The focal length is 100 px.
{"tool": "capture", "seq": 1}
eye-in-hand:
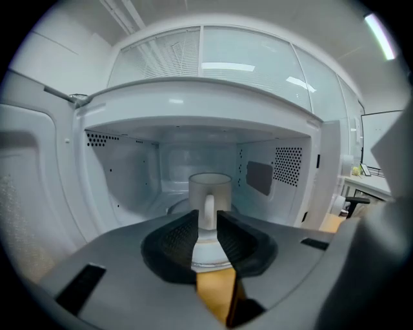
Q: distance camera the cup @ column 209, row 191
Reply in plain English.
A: From the lens, the cup @ column 209, row 191 is about 5.5 inches away.
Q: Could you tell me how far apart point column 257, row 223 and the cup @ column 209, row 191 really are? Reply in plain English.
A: Measured in 3D, the distance from point column 257, row 223 to the cup @ column 209, row 191 is 3.2 inches.
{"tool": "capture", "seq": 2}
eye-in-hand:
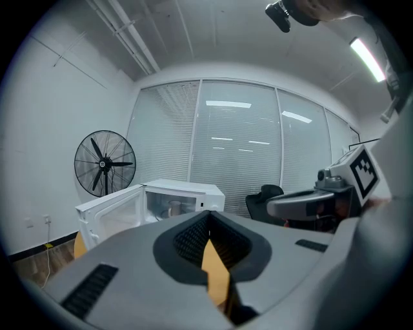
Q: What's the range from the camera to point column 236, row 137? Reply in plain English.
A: Point column 236, row 137 is at a depth of 42.8 inches.
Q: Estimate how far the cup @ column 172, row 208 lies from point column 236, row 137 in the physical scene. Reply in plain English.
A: A string stretched from point column 236, row 137 to the cup @ column 172, row 208 would measure 38.1 inches.
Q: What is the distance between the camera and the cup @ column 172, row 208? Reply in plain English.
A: As far as I can tell, the cup @ column 172, row 208 is 19.9 inches from the camera.
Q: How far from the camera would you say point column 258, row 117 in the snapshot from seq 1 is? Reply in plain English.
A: The image puts point column 258, row 117 in the snapshot from seq 1 at a depth of 3.1 inches.
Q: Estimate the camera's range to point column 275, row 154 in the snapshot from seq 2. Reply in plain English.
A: The range from the camera to point column 275, row 154 in the snapshot from seq 2 is 40.8 inches.
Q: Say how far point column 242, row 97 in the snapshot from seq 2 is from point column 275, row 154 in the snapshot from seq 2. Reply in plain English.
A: Point column 242, row 97 in the snapshot from seq 2 and point column 275, row 154 in the snapshot from seq 2 sit about 33.8 inches from each other.
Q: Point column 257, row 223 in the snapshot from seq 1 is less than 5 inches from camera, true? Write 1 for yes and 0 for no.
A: 1
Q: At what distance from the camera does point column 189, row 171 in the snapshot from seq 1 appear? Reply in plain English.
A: Relative to the camera, point column 189, row 171 in the snapshot from seq 1 sits at a depth of 14.0 inches.
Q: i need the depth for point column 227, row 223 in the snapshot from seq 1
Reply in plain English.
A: The camera sees point column 227, row 223 in the snapshot from seq 1 at a depth of 3.2 inches.
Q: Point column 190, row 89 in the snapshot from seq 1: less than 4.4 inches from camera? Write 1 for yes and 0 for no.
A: 1
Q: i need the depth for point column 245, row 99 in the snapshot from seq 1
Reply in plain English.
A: The z-distance from the camera to point column 245, row 99 in the snapshot from seq 1 is 2.9 inches.
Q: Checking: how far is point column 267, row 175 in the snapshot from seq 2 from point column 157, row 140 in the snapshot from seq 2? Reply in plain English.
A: Point column 267, row 175 in the snapshot from seq 2 and point column 157, row 140 in the snapshot from seq 2 are 56.0 inches apart.
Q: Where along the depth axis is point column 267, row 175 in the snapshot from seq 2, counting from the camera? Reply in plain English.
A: Point column 267, row 175 in the snapshot from seq 2 lies at roughly 40.7 inches from the camera.
